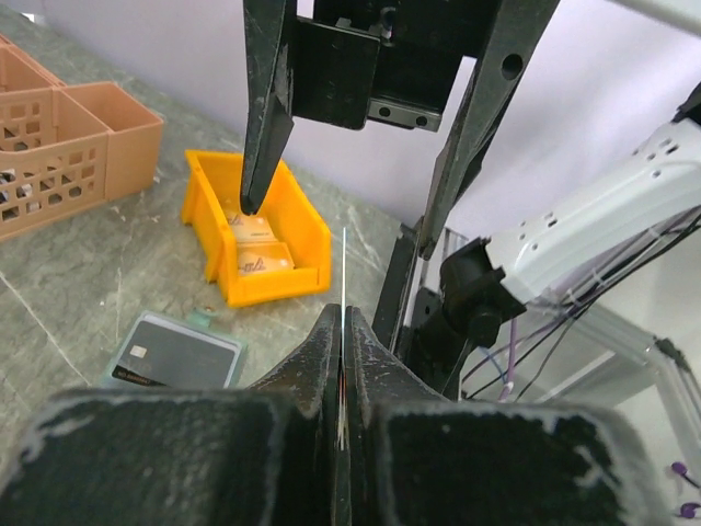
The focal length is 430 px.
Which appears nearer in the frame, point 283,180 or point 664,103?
point 283,180

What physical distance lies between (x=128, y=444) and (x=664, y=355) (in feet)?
3.26

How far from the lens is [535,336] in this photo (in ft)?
2.57

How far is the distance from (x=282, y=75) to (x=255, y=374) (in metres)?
0.30

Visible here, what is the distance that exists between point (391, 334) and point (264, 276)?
182 mm

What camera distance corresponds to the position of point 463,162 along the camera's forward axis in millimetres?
169

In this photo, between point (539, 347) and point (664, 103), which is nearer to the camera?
point (664, 103)

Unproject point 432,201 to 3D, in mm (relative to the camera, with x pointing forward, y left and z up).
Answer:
(180, -35, 27)

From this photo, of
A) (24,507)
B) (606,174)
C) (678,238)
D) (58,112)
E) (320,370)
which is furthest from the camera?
(678,238)

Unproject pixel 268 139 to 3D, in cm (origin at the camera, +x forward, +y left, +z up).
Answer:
(17.6, 3.3, 5.2)

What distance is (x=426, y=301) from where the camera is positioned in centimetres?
57.7

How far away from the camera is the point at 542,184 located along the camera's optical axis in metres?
0.67

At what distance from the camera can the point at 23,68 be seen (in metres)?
0.47

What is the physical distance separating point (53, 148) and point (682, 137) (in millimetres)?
528

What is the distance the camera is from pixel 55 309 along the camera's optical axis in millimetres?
365

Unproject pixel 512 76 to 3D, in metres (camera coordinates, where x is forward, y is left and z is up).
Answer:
(0.166, -0.063, 0.074)

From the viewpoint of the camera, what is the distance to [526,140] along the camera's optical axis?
63.9 cm

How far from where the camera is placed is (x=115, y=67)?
0.67 metres

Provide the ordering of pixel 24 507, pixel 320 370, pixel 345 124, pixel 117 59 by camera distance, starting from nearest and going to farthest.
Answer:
pixel 24 507, pixel 320 370, pixel 345 124, pixel 117 59

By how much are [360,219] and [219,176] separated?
240 millimetres

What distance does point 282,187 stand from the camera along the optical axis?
526 millimetres

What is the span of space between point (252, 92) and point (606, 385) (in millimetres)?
963
